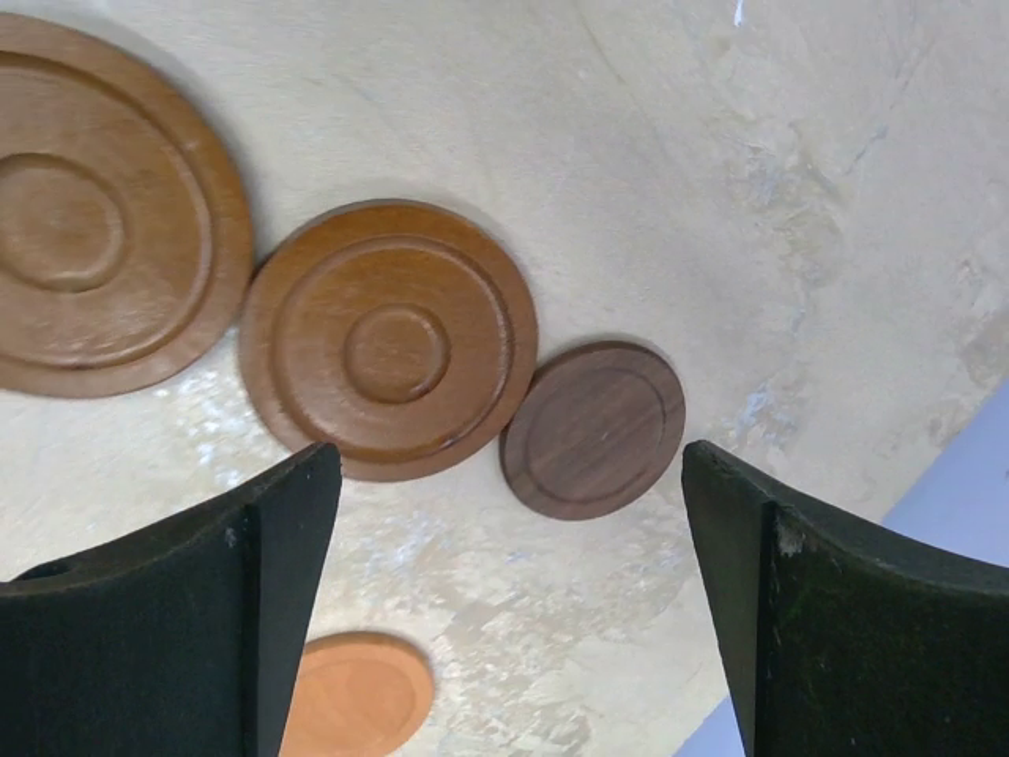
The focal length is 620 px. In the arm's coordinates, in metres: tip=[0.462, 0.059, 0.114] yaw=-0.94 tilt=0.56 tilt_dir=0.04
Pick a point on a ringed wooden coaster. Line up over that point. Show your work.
Ringed wooden coaster: pixel (128, 229)
Where the gripper would land: (429, 327)
Offset right in the picture ≈ -0.091 m
Offset up in the picture ≈ 0.043 m
Picture right, in the arm's axes = (cos(yaw), sin(yaw)) = (cos(-0.94), sin(-0.94)) = (0.590, -0.808)
Picture up, in the arm's axes = (-sin(yaw), cos(yaw)) = (0.808, 0.590)
Move = offset right × picture right + offset up × picture up = -0.091 × (0.590, -0.808) + 0.043 × (0.808, 0.590) = (-0.019, 0.099) m
Goal = tip + move = (0.462, 0.059) + (-0.019, 0.099) = (0.443, 0.158) m
Length of the move = √((-0.019)² + 0.099²) = 0.101 m
Already lined up (within 0.02 m)? 0.101 ≥ 0.02, so no
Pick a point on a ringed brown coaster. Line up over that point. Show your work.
Ringed brown coaster: pixel (387, 346)
Where the gripper would land: (429, 327)
Offset right in the picture ≈ -0.016 m
Offset up in the picture ≈ -0.005 m
Picture right, in the arm's axes = (cos(yaw), sin(yaw)) = (cos(-0.94), sin(-0.94)) = (0.590, -0.808)
Picture up, in the arm's axes = (-sin(yaw), cos(yaw)) = (0.808, 0.590)
Move = offset right × picture right + offset up × picture up = -0.016 × (0.590, -0.808) + (-0.005) × (0.808, 0.590) = (-0.013, 0.010) m
Goal = tip + move = (0.462, 0.059) + (-0.013, 0.010) = (0.449, 0.069) m
Length of the move = √((-0.013)² + 0.010²) = 0.016 m
Already lined up (within 0.02 m)? 0.016 < 0.02, so yes
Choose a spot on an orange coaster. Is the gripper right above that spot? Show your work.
Orange coaster: pixel (363, 701)
Where the gripper would land: (429, 327)
Offset right in the picture ≈ -0.046 m
Offset up in the picture ≈ -0.190 m
Picture right, in the arm's axes = (cos(yaw), sin(yaw)) = (cos(-0.94), sin(-0.94)) = (0.590, -0.808)
Picture up, in the arm's axes = (-sin(yaw), cos(yaw)) = (0.808, 0.590)
Move = offset right × picture right + offset up × picture up = -0.046 × (0.590, -0.808) + (-0.190) × (0.808, 0.590) = (-0.181, -0.075) m
Goal = tip + move = (0.462, 0.059) + (-0.181, -0.075) = (0.281, -0.016) m
Length of the move = √((-0.181)² + (-0.075)²) = 0.196 m
Lined up (within 0.02 m)? 0.196 ≥ 0.02, so no
